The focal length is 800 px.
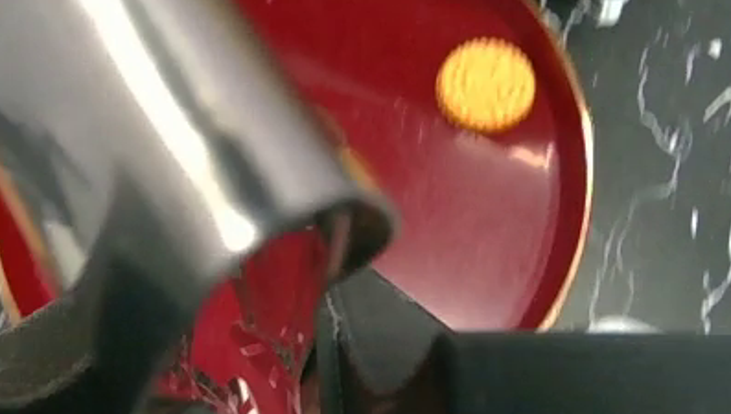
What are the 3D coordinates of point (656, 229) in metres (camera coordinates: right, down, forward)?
(0.139, 0.010, 0.403)

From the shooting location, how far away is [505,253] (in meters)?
0.398

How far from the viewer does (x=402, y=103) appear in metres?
0.421

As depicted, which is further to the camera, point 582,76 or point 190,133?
point 582,76

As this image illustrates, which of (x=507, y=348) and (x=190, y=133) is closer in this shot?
(x=507, y=348)

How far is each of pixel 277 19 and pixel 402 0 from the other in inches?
2.76

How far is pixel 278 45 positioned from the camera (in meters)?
0.433

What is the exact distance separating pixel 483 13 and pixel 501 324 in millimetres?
163

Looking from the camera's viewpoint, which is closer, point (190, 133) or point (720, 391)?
point (720, 391)

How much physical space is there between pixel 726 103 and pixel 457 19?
14.1 centimetres

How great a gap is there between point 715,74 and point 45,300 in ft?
1.189

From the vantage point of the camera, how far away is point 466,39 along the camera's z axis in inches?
16.81

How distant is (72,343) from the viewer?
0.269 feet

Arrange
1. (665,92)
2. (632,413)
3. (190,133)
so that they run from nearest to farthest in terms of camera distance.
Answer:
(632,413) → (190,133) → (665,92)

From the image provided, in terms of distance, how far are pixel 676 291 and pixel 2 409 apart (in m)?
0.385

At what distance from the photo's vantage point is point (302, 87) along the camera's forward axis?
16.78 inches

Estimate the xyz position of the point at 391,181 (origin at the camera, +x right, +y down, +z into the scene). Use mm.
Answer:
(12, -14, 410)

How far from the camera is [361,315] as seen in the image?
0.305 ft

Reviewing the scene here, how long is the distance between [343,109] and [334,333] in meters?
0.339

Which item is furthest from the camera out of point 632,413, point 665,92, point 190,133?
point 665,92

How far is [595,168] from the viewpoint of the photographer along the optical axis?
0.412 meters

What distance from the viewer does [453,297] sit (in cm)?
39.3

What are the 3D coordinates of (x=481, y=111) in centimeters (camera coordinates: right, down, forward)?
(5.7, -4.9, 40.6)
